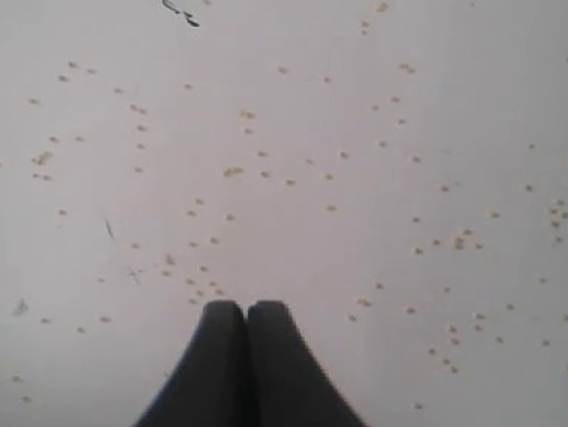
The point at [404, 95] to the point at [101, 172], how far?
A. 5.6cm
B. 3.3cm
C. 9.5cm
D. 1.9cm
C
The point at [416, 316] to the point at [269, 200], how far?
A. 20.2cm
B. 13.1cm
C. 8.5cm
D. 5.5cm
D
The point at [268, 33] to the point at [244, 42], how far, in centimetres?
0.8cm
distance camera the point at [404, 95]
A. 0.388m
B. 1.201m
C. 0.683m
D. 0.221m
D
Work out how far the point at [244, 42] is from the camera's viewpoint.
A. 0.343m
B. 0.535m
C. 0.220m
C
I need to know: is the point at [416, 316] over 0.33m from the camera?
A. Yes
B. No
B
